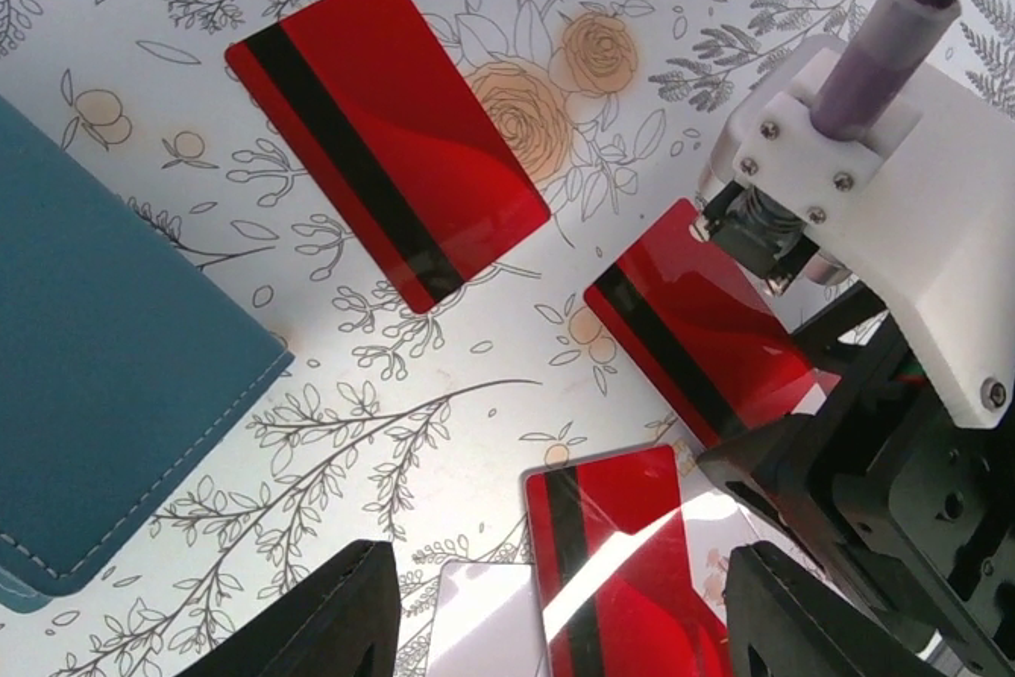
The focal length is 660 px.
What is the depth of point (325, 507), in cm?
17.8
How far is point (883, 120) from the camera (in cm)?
12.3
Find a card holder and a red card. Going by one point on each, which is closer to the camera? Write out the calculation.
Card holder: pixel (93, 365), depth: about 12.7 cm
Red card: pixel (348, 72), depth: about 18.1 cm
Depths: 12.7 < 18.1
Answer: card holder
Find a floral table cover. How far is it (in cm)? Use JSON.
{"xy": [428, 403], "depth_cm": 19.0}
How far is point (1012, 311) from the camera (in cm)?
11.8
